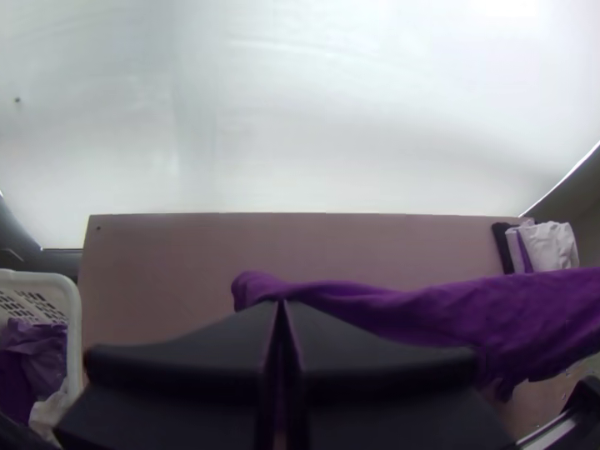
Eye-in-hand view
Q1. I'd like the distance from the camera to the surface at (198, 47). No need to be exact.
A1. About 13 in

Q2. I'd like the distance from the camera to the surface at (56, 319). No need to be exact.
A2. About 15 in

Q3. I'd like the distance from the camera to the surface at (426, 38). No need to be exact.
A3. About 14 in

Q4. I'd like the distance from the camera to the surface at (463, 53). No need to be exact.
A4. About 15 in

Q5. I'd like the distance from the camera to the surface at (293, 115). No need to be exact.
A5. About 18 in

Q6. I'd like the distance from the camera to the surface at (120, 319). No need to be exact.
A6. About 13 in

